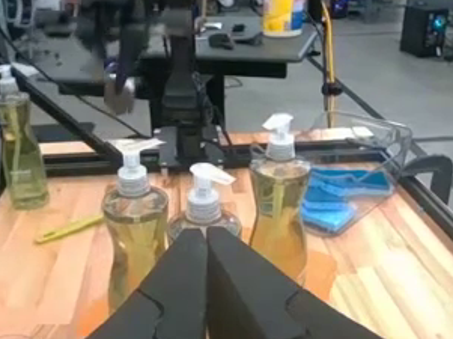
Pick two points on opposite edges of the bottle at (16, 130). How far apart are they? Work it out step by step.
Actual span ≈ 25.0 cm
Endpoints: (4, 65), (31, 208)
Apparent span = √((31 - 4)² + (208 - 65)²) = 146 px
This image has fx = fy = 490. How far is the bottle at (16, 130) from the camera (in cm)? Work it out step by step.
Depth = focal length × actual span / apparent span = 490 × 25.0 / 146 = 83.9 cm
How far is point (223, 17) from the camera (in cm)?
160.5
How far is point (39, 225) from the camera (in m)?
0.810
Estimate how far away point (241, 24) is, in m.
1.487
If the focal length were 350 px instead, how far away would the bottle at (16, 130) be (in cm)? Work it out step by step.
Depth = focal length × actual span / apparent span = 350 × 25.0 / 146 = 59.9 cm
